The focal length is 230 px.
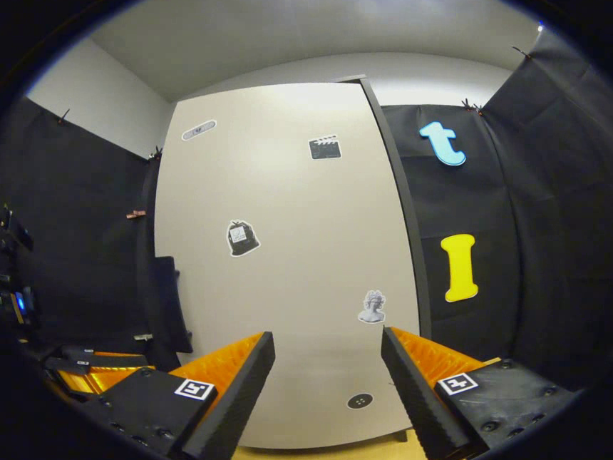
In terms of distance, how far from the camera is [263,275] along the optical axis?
1.056 feet

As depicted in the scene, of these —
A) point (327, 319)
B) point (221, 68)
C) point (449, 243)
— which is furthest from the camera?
point (221, 68)

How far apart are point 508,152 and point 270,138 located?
108.0cm

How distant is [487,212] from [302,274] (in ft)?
3.01

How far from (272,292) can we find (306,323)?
0.07 m

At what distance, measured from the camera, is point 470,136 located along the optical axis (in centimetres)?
82.1

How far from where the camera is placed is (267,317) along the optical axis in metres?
0.31

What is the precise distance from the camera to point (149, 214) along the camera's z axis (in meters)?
1.00

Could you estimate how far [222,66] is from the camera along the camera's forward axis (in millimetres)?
1219

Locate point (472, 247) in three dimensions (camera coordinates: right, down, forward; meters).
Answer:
(0.684, 0.082, 0.761)

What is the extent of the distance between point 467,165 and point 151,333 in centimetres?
176.9

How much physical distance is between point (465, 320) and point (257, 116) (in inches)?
42.18

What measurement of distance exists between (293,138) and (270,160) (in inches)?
2.29

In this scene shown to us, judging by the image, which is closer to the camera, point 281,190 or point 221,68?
point 281,190

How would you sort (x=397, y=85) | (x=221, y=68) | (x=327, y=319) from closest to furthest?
(x=327, y=319)
(x=397, y=85)
(x=221, y=68)

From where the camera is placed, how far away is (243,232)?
0.34m

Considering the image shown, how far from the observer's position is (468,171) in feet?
2.63

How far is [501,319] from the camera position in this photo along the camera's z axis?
0.67m

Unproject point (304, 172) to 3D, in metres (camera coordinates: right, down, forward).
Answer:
(-0.005, -0.100, 0.344)

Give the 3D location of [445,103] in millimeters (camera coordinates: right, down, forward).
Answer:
(755, -802, 902)

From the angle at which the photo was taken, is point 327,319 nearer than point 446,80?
Yes

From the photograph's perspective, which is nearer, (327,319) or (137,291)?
(327,319)

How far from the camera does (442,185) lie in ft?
2.71
